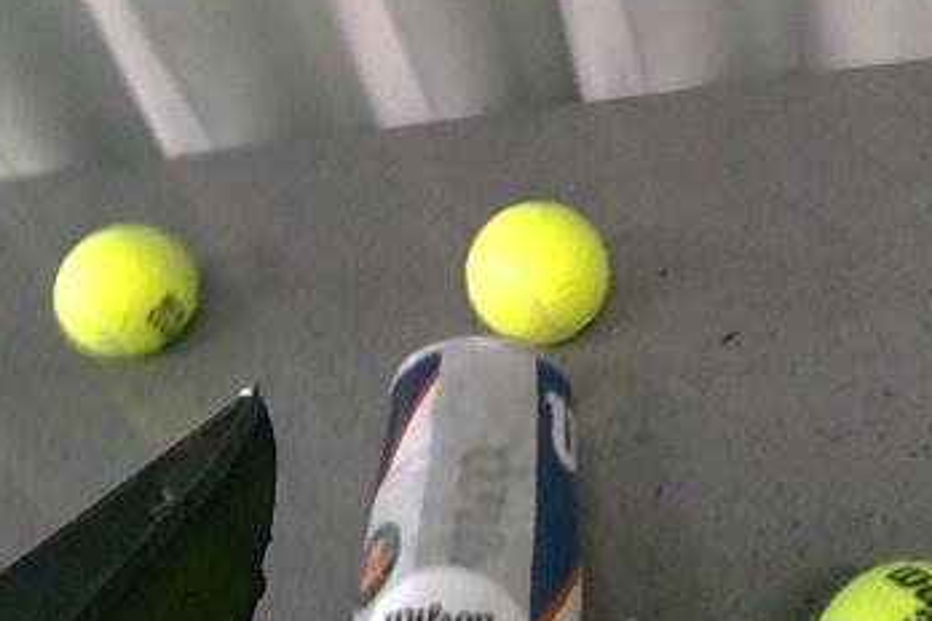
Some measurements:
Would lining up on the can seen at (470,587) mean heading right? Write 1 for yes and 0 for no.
0
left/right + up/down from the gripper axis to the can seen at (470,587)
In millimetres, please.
Shift 54 millimetres to the left and 201 millimetres down.
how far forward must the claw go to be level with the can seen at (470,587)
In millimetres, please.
Estimated 149 millimetres.
